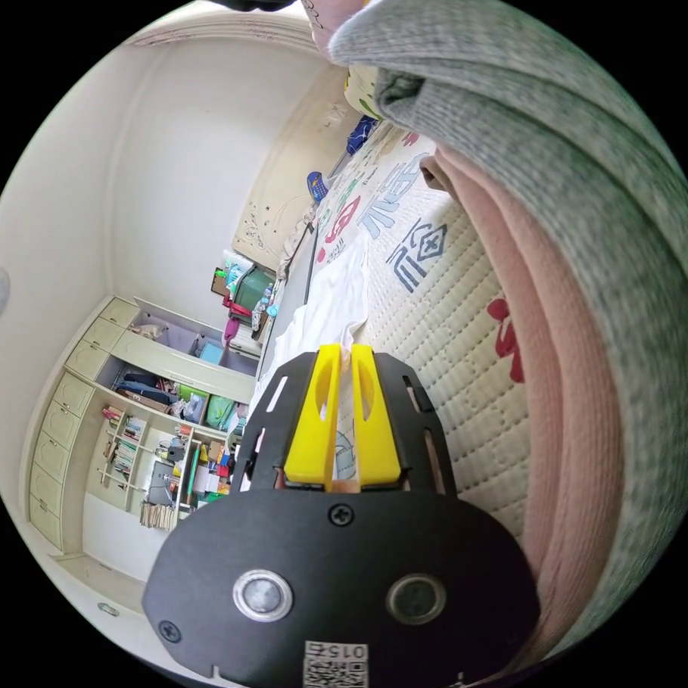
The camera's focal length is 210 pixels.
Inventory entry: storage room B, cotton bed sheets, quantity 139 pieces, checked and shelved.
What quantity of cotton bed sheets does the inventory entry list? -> 139 pieces
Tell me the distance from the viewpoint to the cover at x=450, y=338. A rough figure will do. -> 14 cm
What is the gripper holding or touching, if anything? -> White cloth, it appears
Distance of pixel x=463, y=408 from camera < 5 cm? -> no
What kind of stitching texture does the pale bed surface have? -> Quilted stitching
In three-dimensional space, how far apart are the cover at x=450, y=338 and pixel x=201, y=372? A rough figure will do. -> 326 cm
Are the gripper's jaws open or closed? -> The gripper is almost closed, with only a narrow gap between its tips.
